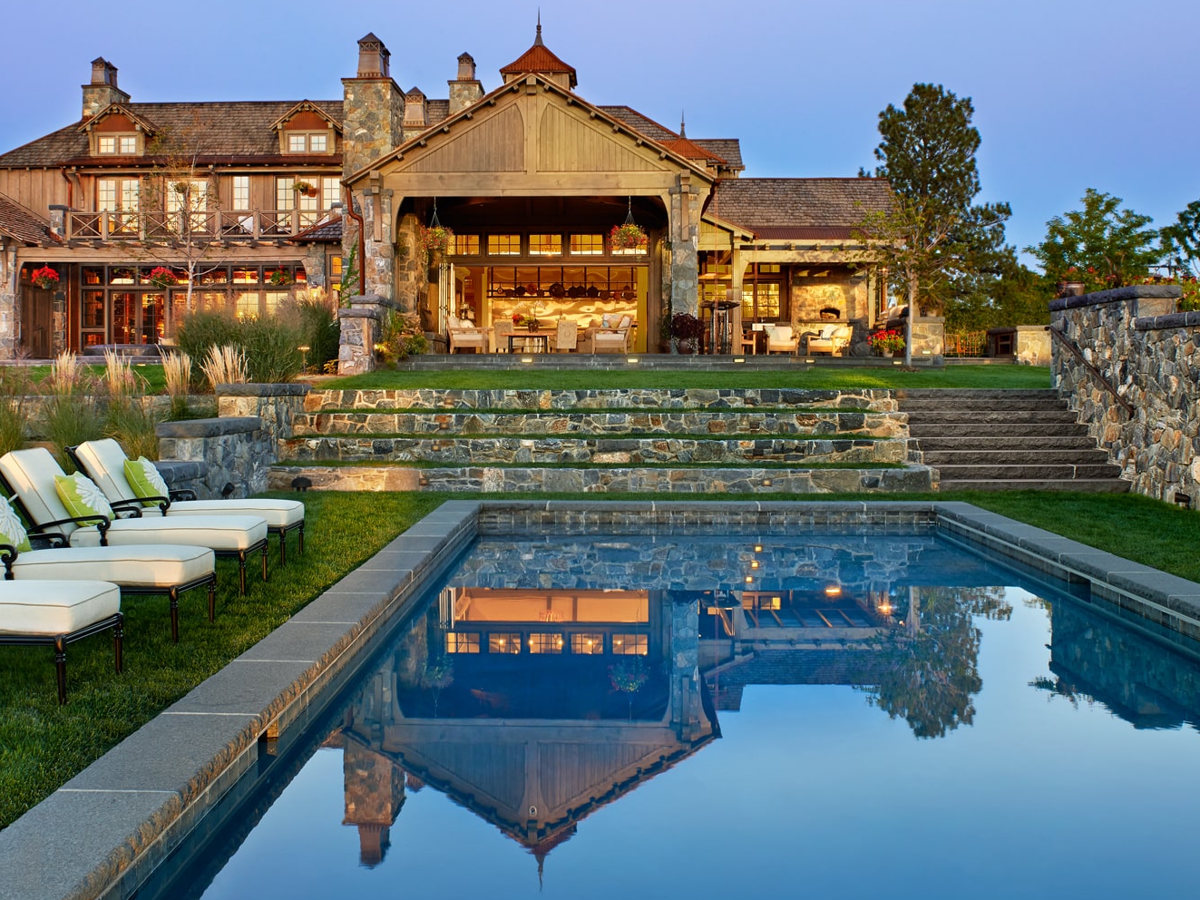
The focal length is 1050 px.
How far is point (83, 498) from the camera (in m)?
6.695
